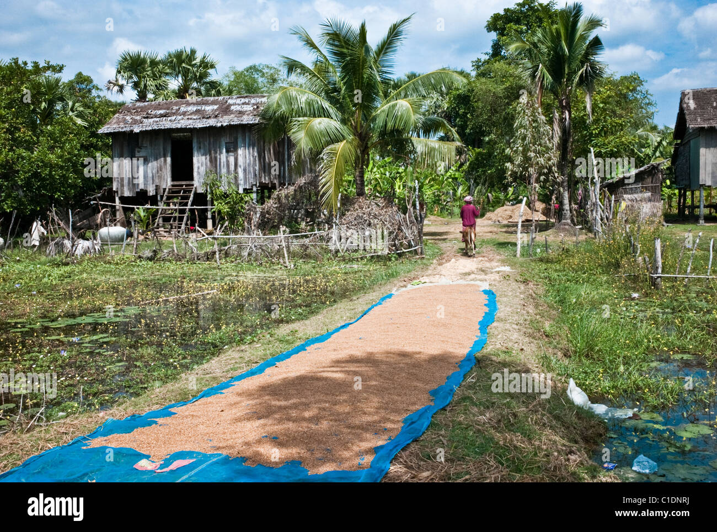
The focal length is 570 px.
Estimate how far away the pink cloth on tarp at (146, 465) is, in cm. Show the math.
Edges: (134, 464), (160, 466)
Real span: about 17.6 cm
Apparent span = sqrt((160 - 134)^2 + (466 - 464)^2) = 26 px
Distance = focal length * real span / apparent span = 570 * 17.6 / 26 = 385.8 cm
